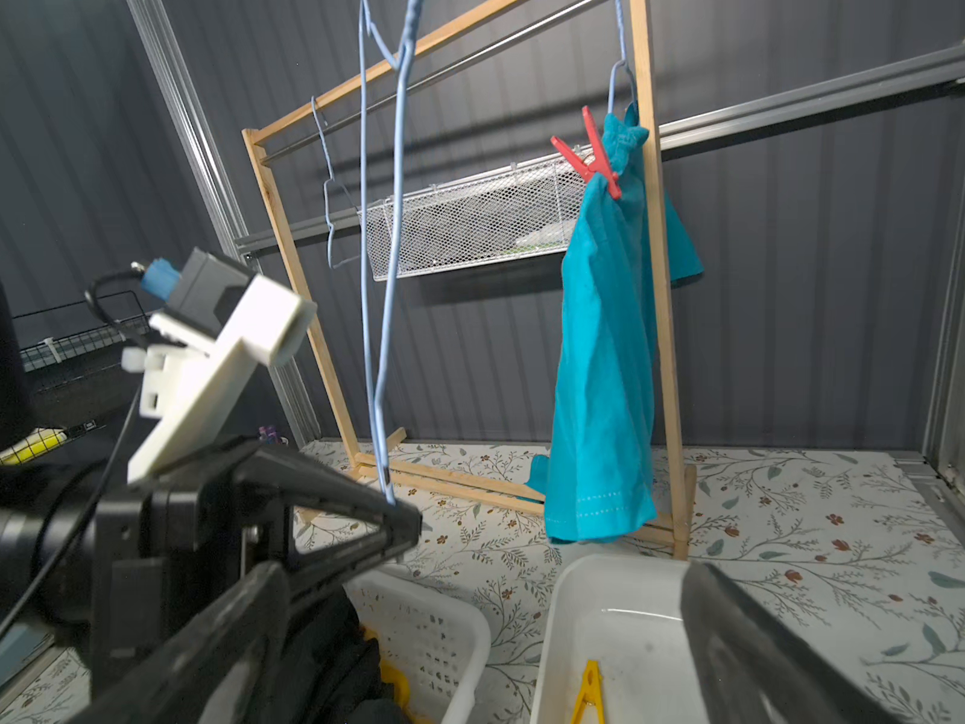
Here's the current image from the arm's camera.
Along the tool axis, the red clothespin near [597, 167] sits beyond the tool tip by 220 mm.
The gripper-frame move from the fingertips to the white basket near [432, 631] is 58 mm left, 313 mm down and 178 mm forward.
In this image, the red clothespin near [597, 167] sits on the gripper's right.
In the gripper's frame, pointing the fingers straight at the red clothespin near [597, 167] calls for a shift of 67 mm right and 72 mm up.
